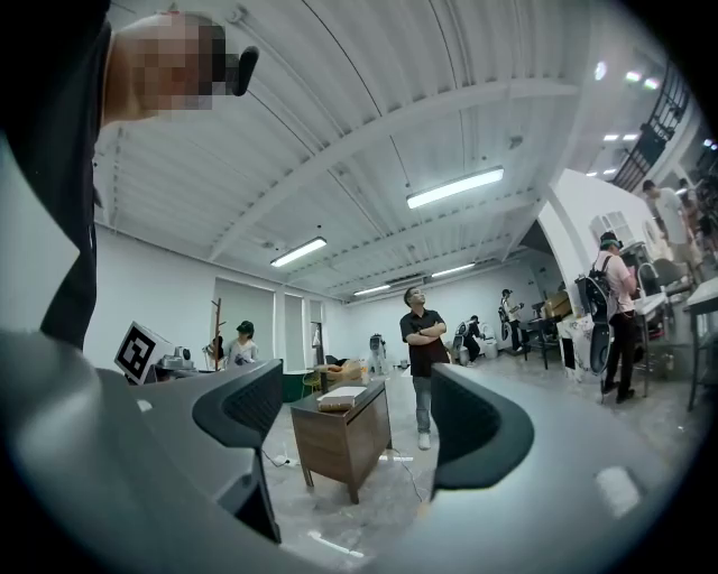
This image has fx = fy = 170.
(1) Work out how far the spot at pixel [423, 407] is from the camera's viewpoint. In meters, please. Return JSON.
Solution: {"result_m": 1.38}
(2) Compare the spot at pixel [305, 130] with the spot at pixel [292, 256]: which one is closer to the camera? Return JSON.
Solution: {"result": "spot at pixel [305, 130]"}
(3) Range to the spot at pixel [384, 414], in meters? Return JSON.
Solution: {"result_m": 1.32}
(4) Could you figure out which of the spot at pixel [215, 227] and the spot at pixel [300, 261] is farther away? Return JSON.
Solution: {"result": "spot at pixel [300, 261]"}
